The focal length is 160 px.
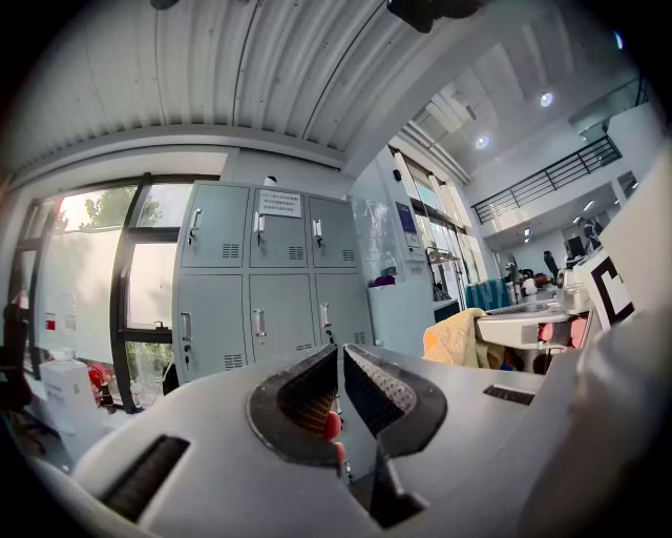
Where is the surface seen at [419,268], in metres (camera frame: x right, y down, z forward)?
(1.060, -0.003, 1.911)

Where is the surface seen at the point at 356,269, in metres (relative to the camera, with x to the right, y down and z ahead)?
(0.105, 0.004, 0.860)

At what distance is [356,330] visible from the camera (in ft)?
2.501

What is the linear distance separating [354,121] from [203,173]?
159.4 cm

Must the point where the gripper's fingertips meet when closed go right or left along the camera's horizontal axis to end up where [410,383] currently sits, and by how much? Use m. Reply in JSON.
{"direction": "right", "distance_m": 0.023}

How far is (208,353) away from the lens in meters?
0.445

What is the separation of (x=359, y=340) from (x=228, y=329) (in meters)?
0.594

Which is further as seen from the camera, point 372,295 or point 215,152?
point 215,152

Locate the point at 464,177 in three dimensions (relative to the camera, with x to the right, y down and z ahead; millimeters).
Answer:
(4559, -3291, 4298)

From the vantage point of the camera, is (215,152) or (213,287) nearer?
(213,287)

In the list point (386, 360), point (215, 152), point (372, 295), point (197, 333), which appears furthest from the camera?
point (215, 152)

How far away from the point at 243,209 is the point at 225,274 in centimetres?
31.2

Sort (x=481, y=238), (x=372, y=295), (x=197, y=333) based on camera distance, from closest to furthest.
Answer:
1. (x=197, y=333)
2. (x=372, y=295)
3. (x=481, y=238)

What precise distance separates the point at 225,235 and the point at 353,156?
5.103ft

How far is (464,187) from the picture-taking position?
455.4 cm

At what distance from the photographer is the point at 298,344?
0.617 metres

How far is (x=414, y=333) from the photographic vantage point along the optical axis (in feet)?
2.806

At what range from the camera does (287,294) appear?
652mm

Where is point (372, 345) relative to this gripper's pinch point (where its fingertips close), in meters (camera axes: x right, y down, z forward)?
(0.177, 0.353, 0.673)

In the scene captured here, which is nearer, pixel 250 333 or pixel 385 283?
pixel 250 333

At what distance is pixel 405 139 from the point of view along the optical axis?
3376mm

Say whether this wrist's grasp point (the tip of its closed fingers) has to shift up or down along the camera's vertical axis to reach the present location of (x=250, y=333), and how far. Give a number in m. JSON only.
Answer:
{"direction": "down", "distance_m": 0.197}

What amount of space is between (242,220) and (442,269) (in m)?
3.357

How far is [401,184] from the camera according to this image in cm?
235.4

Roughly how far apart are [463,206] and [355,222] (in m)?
5.509

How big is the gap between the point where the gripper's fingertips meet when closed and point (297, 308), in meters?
0.588

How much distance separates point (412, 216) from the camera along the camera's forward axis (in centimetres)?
217.3
